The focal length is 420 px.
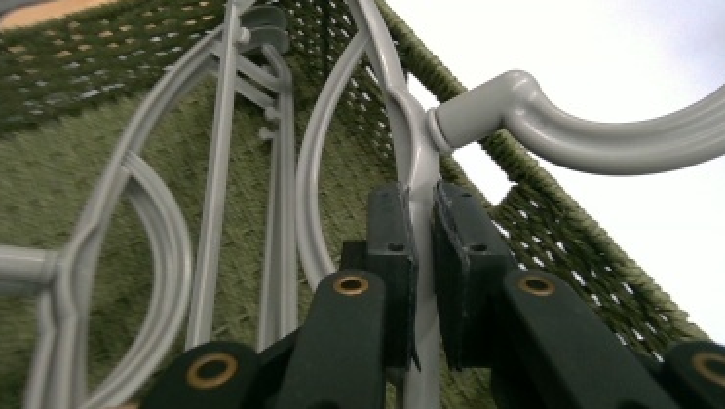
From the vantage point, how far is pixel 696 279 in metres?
0.296

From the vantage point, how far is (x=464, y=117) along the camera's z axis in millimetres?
106

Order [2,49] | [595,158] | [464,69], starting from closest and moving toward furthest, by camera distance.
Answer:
[595,158], [2,49], [464,69]

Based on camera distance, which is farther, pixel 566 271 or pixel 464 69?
pixel 464 69

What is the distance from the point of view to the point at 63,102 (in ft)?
0.909

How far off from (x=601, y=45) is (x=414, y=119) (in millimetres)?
386

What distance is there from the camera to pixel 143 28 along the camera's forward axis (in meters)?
0.274

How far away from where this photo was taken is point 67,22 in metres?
0.245

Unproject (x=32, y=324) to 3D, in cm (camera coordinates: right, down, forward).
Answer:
(-16.9, 6.1, 22.3)

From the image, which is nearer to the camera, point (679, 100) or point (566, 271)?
point (566, 271)

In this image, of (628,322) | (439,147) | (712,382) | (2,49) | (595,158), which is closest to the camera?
(712,382)

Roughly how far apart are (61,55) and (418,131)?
25.4cm

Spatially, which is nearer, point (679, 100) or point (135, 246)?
point (135, 246)

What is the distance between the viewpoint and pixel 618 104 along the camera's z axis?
0.370 metres

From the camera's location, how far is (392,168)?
0.286 meters

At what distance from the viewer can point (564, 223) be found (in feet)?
0.547

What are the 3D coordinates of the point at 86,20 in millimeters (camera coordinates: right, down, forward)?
(-163, -109, 251)

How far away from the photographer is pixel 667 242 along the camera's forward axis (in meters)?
0.307

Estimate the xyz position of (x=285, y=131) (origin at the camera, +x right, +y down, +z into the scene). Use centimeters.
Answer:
(-5.0, -4.8, 27.8)

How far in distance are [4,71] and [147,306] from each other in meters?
0.158

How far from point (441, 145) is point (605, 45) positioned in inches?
15.52

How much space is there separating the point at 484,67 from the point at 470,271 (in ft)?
1.096

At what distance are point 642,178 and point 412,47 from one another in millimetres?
249
